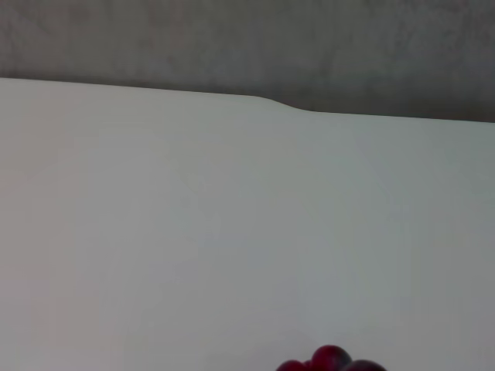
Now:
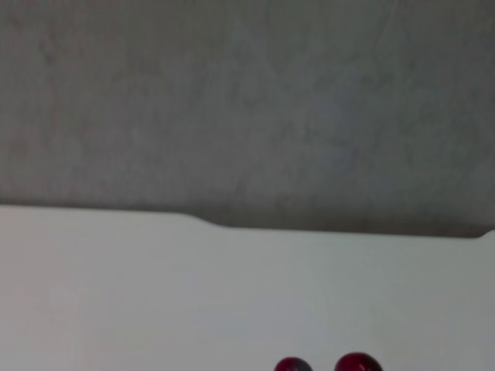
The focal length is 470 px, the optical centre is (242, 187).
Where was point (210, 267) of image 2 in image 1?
[294, 152]
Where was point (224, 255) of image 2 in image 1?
[308, 140]
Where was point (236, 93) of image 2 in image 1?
out of view
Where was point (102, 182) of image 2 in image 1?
[169, 58]
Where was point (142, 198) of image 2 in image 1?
[214, 77]
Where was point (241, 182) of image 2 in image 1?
[328, 56]
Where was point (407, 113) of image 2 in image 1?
out of view
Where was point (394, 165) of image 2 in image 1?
out of view
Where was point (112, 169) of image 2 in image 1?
[180, 42]
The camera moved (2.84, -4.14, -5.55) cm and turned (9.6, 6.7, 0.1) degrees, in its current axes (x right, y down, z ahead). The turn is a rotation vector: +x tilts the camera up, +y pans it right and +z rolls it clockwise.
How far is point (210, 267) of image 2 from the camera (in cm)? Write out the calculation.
Same point in image 1: (294, 152)
Lens distortion: small
With the camera's turn undone = (294, 152) rotated by (-9.6, -6.7, -0.1) degrees = (239, 231)
Disparity in y = 231 - 267 = -36 px
Pixels from centre = 231 - 187 = 44 px
Depth = (focal length × move down - pixels from centre × move ahead) / disparity = (470 × (-4.14) - 44 × (-5.55)) / (-36) = (-1945.8 - (-244.2)) / (-36) = -1701.6 / (-36) = 47.3 cm
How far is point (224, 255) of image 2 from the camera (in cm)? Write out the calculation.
Same point in image 1: (308, 140)
Lens distortion: small
With the camera's turn undone = (308, 140) rotated by (-9.6, -6.7, -0.1) degrees = (252, 219)
Disparity in y = 219 - 255 = -36 px
Pixels from centre = 219 - 187 = 32 px
Depth = (focal length × move down - pixels from centre × move ahead) / disparity = (470 × (-4.14) - 32 × (-5.55)) / (-36) = (-1945.8 - (-177.6)) / (-36) = -1768.2 / (-36) = 49.1 cm
